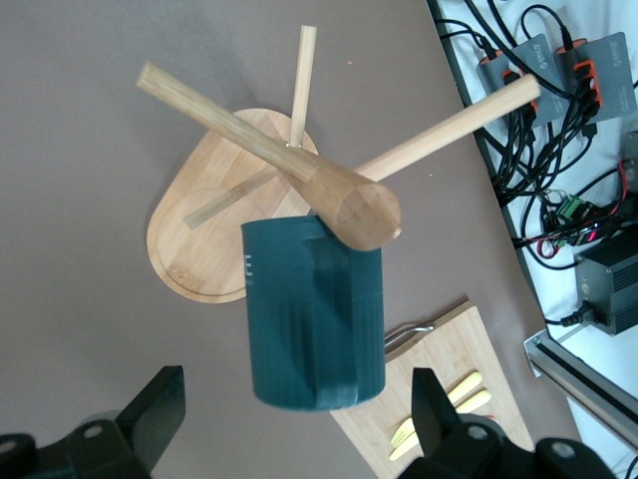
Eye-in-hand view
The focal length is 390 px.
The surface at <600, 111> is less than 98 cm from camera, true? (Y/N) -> Y
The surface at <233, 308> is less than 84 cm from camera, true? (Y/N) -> Y
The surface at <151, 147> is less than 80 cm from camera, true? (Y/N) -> Y
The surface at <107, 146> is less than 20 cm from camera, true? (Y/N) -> N
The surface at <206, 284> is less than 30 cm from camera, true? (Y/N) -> N
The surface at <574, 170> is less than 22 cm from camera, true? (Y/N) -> N
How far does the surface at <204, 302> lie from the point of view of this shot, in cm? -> 43.7 cm
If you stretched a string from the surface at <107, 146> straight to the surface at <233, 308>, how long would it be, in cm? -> 21.4 cm
